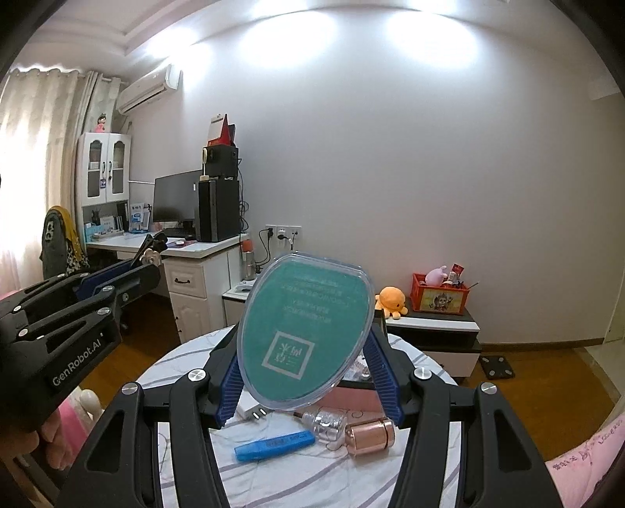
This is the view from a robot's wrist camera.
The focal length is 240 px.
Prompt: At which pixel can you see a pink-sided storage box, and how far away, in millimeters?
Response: (354, 399), 297 millimeters

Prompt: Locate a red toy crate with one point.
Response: (440, 299)

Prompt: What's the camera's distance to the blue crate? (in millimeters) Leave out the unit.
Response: Blue crate not found

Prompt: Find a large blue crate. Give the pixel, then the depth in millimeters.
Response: No large blue crate visible

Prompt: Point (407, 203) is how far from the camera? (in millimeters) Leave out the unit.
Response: 1305

